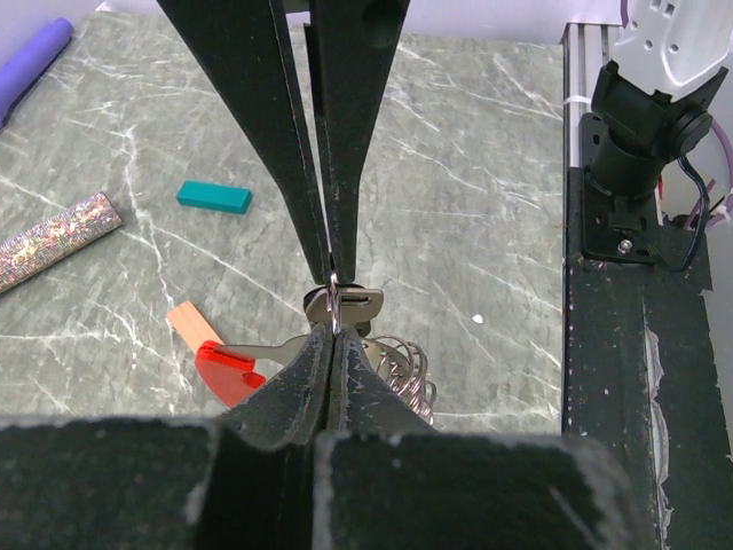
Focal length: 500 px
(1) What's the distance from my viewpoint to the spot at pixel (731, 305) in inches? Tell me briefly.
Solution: Depth: 17.0 inches.
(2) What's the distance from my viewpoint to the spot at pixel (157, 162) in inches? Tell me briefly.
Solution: Depth: 22.3 inches.
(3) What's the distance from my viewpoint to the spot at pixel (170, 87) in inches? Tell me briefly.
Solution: Depth: 25.2 inches.
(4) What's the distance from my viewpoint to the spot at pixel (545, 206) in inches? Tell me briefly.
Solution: Depth: 19.9 inches.
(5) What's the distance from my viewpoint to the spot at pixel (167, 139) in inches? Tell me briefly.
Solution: Depth: 23.1 inches.
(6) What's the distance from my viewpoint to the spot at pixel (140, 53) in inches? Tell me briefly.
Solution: Depth: 26.9 inches.
